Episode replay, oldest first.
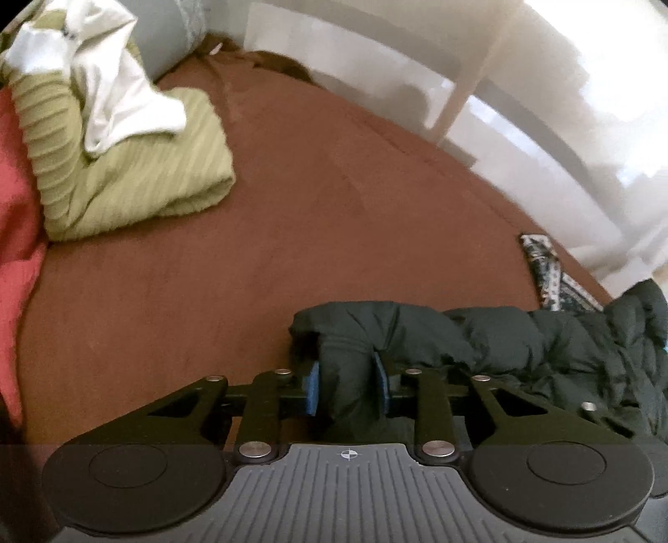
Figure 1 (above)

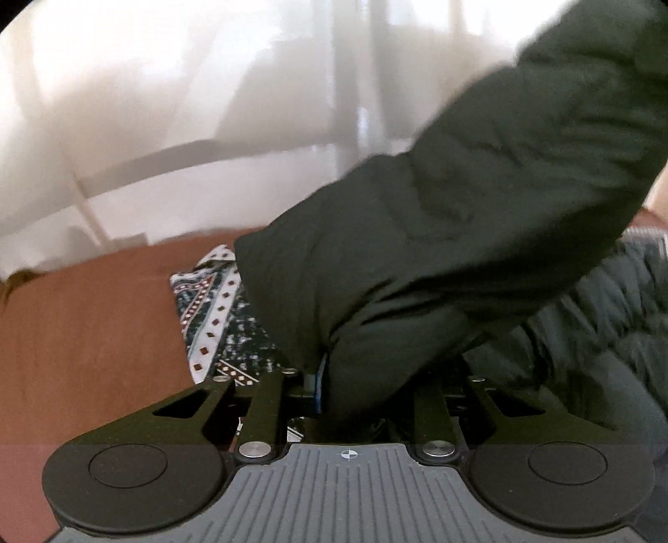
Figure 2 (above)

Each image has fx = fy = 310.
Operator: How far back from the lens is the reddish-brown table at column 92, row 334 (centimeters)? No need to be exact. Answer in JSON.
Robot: {"result_cm": 30}
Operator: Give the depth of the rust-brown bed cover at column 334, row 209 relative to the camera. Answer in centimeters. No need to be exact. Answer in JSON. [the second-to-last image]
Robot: {"result_cm": 28}
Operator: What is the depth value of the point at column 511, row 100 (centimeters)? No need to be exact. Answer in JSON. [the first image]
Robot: {"result_cm": 35}
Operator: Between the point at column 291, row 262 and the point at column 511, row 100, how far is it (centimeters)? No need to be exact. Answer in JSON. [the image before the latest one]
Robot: {"result_cm": 40}
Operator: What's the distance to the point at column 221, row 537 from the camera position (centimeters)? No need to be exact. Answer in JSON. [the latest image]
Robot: {"result_cm": 3}
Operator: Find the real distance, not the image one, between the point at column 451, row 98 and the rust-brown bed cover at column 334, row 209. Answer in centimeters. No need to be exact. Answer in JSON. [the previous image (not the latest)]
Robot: {"result_cm": 29}
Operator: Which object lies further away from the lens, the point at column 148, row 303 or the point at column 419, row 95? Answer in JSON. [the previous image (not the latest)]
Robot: {"result": "point at column 419, row 95"}
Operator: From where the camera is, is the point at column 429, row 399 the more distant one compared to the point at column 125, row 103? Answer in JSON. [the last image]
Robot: {"result": false}
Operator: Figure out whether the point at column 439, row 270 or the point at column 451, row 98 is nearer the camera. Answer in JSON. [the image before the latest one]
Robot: {"result": "point at column 439, row 270"}
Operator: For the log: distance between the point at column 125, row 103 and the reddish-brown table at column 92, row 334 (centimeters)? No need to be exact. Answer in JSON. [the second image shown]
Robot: {"result_cm": 31}
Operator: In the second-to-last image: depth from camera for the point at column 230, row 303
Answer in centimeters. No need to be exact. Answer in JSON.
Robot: {"result_cm": 20}
